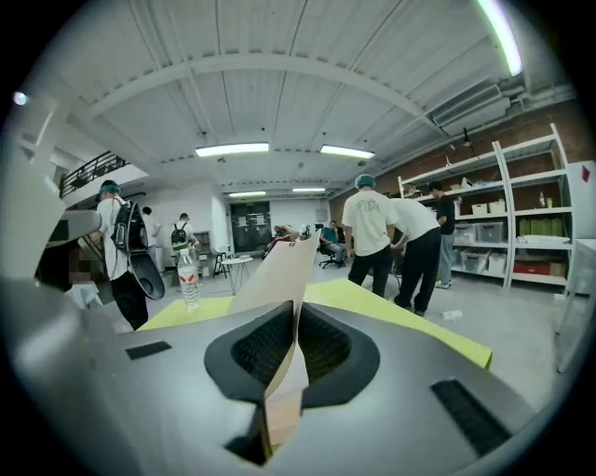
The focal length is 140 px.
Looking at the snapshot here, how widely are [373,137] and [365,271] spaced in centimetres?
281.9

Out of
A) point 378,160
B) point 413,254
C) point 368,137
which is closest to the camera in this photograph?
point 413,254

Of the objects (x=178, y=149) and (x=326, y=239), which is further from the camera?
(x=326, y=239)

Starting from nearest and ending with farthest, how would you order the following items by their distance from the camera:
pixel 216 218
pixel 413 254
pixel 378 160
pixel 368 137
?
pixel 413 254 → pixel 368 137 → pixel 378 160 → pixel 216 218

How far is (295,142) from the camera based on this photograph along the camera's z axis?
2.619 meters

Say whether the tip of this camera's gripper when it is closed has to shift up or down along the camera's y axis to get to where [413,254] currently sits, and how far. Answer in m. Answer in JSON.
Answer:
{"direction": "down", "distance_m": 0.138}

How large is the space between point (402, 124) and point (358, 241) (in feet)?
8.663

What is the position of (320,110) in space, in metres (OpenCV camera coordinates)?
(0.363, -1.964, 1.759)

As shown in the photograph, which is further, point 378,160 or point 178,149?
point 378,160

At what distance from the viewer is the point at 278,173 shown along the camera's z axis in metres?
4.065

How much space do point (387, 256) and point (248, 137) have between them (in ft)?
9.568

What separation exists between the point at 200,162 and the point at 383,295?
164.43 inches

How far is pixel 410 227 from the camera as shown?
3.864 ft

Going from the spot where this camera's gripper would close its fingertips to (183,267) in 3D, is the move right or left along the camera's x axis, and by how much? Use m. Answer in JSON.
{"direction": "left", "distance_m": 0.421}

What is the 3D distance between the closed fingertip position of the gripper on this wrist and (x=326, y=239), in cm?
360.3

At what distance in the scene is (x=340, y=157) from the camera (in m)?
3.352

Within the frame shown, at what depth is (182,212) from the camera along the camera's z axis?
130.65 inches

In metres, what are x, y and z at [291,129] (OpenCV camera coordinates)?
(-0.119, -1.926, 2.209)

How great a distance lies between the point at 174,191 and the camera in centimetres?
320.9

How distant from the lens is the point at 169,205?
316.6 cm

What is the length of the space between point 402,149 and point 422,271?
323.7 cm

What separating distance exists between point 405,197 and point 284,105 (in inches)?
113.40

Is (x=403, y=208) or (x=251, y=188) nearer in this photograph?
(x=403, y=208)

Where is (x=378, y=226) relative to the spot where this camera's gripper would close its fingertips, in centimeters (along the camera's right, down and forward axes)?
(77.0, -13.8, 111.4)

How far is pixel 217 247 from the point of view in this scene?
381.9 cm

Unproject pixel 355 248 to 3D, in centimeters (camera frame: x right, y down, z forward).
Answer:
(59.7, 13.8, 139.5)

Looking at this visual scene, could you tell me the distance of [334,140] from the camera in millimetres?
2622
